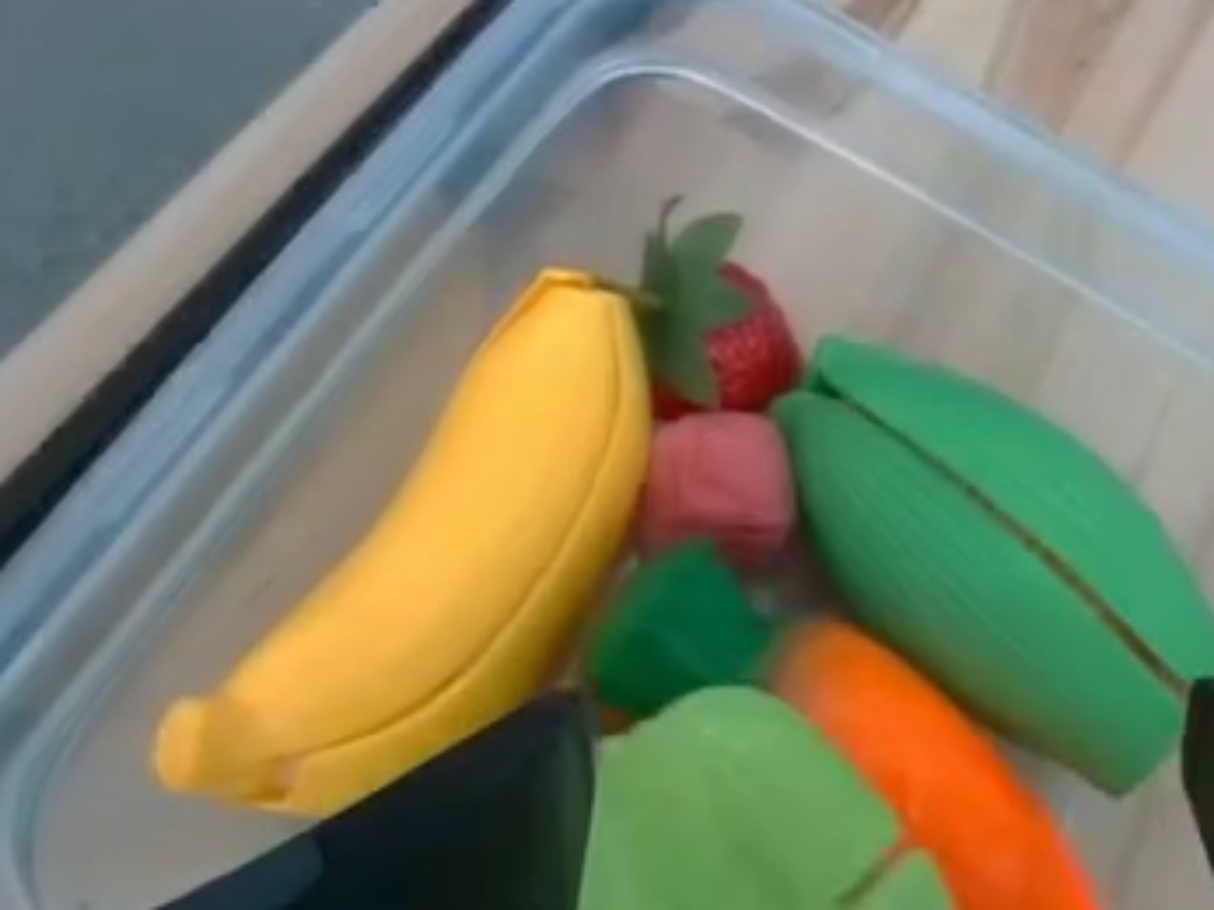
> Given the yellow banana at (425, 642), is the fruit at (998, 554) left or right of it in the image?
right
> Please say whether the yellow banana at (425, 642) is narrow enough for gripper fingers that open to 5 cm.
Yes.
